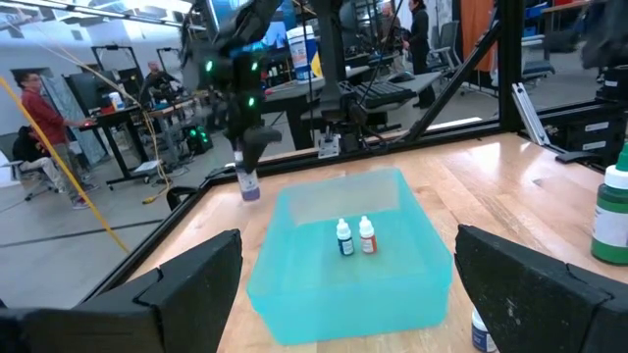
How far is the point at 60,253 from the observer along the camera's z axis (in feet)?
8.24

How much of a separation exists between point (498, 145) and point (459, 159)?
0.330 ft

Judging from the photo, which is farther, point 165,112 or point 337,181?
point 165,112

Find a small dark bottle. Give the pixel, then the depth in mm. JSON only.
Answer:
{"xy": [248, 184], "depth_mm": 620}

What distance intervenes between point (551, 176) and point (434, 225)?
0.728 feet

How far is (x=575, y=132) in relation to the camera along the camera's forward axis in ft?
2.25

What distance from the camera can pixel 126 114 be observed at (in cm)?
341.2

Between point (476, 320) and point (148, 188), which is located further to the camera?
point (148, 188)

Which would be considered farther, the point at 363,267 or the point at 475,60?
the point at 475,60

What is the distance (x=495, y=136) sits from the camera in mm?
696

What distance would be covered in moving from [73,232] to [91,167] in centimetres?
137.0

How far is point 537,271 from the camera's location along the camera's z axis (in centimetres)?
7.0

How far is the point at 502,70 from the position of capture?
26.08 inches

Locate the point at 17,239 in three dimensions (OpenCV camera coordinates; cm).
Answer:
(-281.9, 56.5, 295.9)

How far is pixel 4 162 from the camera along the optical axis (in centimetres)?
358.6

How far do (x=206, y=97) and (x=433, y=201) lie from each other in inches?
15.58

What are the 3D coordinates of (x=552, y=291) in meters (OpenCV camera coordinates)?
(0.050, 0.024, 0.066)

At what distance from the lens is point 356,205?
19.92 inches
